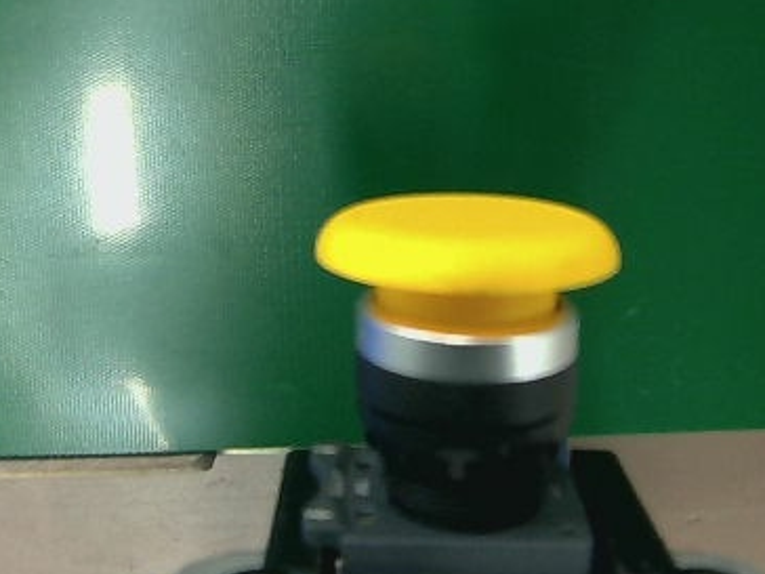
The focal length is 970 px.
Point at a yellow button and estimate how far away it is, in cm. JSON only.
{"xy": [467, 249], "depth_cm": 13.5}
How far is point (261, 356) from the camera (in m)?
0.267
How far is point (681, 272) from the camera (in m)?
0.268
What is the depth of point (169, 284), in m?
0.264
